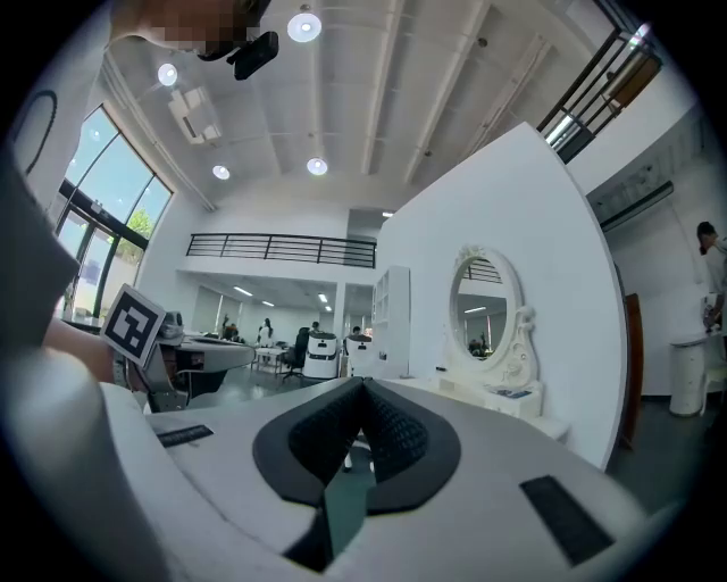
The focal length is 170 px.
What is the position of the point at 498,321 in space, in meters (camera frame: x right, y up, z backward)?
(0.654, -0.151, -0.702)

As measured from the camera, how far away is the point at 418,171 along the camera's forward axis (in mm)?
4695

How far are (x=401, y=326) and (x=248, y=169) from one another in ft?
22.30

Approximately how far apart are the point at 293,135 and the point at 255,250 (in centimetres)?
345.4

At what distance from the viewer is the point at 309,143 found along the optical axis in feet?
12.74

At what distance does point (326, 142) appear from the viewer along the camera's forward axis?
13.127 ft

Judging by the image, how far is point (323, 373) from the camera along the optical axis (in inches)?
114.22

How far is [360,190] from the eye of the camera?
204.61 inches

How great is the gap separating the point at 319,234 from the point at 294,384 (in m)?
3.85

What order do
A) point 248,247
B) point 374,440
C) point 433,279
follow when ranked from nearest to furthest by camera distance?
point 374,440, point 433,279, point 248,247

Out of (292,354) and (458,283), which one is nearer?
(458,283)

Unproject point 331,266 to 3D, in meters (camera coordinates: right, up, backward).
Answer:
(-0.847, 0.612, -4.383)

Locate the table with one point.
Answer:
(504, 410)

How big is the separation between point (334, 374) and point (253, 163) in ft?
21.75

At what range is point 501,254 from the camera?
68.2cm

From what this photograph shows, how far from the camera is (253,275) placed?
414.3 centimetres

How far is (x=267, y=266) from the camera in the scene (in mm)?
4235
